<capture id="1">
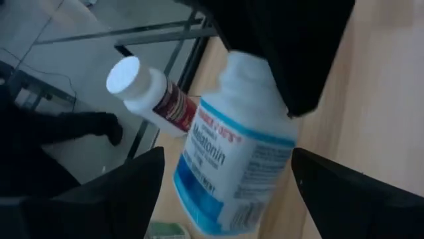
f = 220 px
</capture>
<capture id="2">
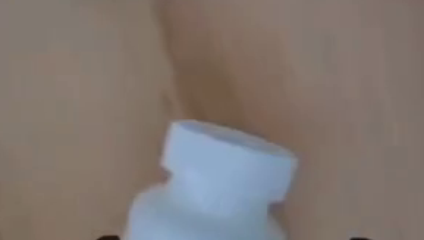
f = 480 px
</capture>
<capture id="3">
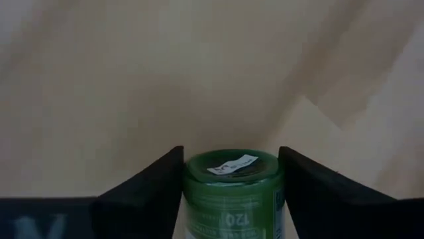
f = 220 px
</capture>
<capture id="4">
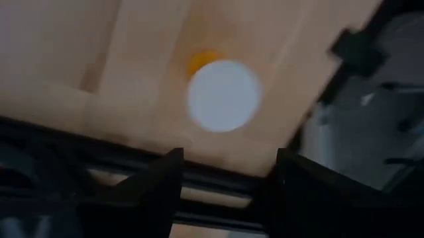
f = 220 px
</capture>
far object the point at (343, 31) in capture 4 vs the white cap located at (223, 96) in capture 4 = point at (343, 31) in capture 4
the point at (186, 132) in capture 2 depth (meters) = 0.169
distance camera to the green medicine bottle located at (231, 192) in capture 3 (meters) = 0.078
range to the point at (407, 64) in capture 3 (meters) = 0.159
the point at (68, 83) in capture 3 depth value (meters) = 0.110
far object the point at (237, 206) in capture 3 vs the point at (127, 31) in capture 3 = point at (127, 31) in capture 3
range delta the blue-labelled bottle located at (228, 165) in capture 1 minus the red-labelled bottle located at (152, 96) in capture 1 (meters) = -0.168
